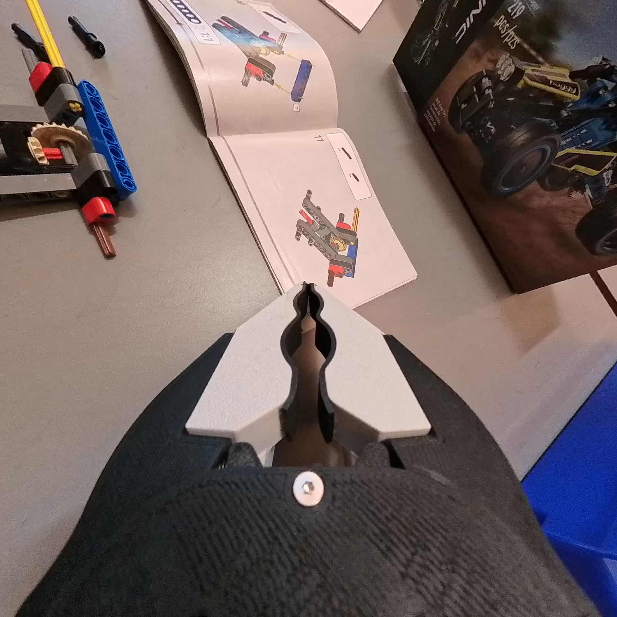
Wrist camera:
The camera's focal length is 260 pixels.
- the spot at (57, 154) z-depth (centimetres): 11.9
- the spot at (286, 464) depth estimate (centimetres): 12.9
- camera range to the spot at (384, 201) (centimetres): 20.5
- farther object (the spot at (90, 456) | the spot at (592, 45)): spot at (592, 45)
- the spot at (604, 491) or the spot at (284, 510) nearer camera: spot at (284, 510)
- Distance (the spot at (286, 464), the spot at (284, 510)) (centimetres): 9.2
- d(the spot at (90, 456), the spot at (57, 154)) (centimetres): 13.4
